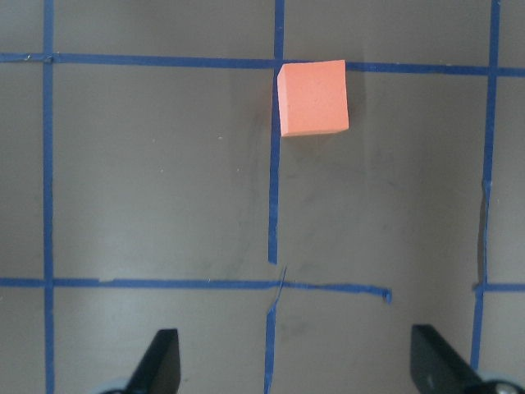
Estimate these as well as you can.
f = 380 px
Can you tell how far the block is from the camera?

350 mm.

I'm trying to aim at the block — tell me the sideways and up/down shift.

29 mm to the right; 139 mm up.

